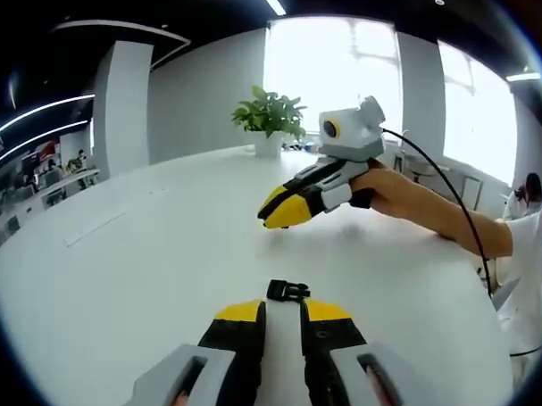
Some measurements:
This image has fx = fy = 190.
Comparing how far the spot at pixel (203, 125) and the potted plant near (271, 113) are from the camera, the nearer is the potted plant near (271, 113).
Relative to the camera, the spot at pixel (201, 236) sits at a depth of 0.216 m.
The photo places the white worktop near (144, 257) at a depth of 0.171 m.
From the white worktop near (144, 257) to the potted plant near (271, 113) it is 0.840 m.
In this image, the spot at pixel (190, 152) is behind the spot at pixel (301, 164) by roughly 2.173 m.
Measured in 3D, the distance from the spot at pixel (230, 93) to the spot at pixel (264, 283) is 2.792 m.
